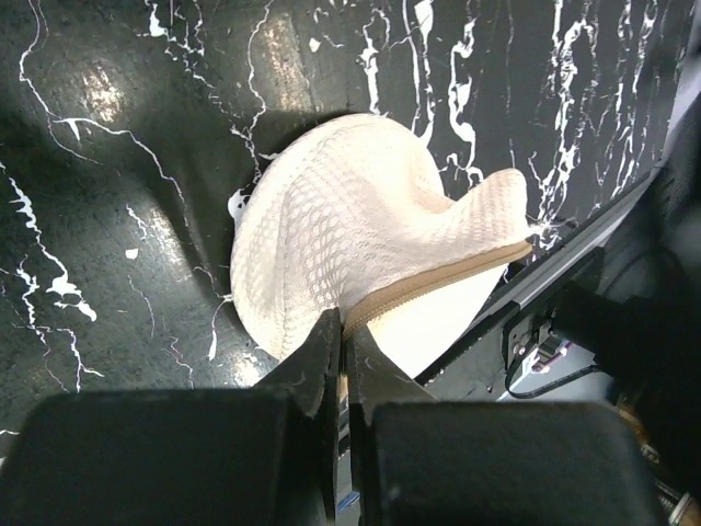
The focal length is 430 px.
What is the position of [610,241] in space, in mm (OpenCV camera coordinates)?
(344, -34, 564)

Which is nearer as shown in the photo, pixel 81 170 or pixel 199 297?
pixel 81 170

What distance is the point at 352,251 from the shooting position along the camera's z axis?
15.8 cm

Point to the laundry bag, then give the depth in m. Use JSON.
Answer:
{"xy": [330, 230], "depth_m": 0.174}

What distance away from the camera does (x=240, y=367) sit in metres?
0.26

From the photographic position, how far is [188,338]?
0.761 ft

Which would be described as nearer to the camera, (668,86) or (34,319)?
(34,319)

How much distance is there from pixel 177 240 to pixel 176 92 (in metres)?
0.07

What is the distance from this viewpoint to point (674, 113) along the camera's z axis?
21.36 inches

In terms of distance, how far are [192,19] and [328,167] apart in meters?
0.08

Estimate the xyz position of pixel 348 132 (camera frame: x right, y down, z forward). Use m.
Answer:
(-0.002, -0.071, 0.225)

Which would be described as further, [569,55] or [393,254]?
[569,55]

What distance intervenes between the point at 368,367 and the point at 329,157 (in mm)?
141

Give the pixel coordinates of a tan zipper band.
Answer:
(438,279)

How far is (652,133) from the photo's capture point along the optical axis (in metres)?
0.52

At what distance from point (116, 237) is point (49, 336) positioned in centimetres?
5.3

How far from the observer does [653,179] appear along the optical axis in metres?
0.58

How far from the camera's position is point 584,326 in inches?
18.24

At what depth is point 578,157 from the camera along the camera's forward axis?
0.43 m
